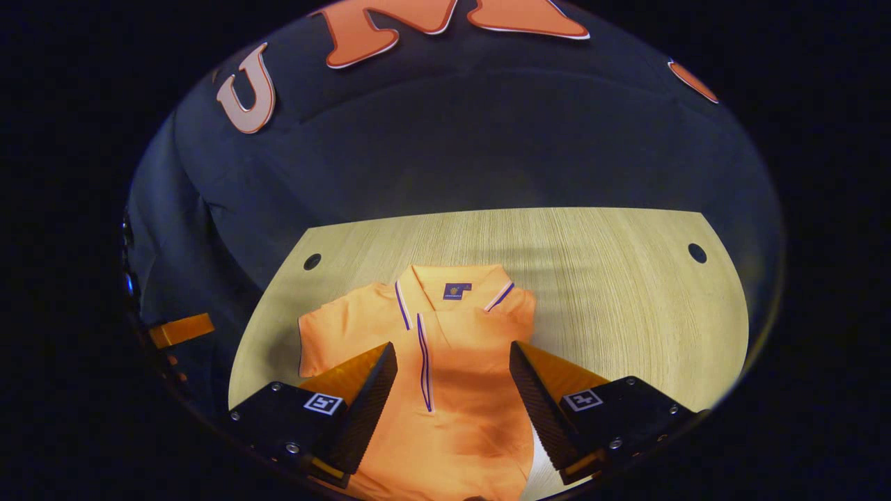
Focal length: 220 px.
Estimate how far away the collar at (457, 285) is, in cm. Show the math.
Physical size ≈ 16.2 cm
Edge pixels: (398, 300), (507, 274)
Apparent size = √((507 - 398)² + (300 - 274)²) = 112 px
Depth = focal length × physical size / apparent size = 220 × 16.2 / 112 = 31.8 cm
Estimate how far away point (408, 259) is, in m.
0.391
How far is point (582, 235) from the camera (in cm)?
33.5
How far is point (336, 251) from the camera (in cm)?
45.9
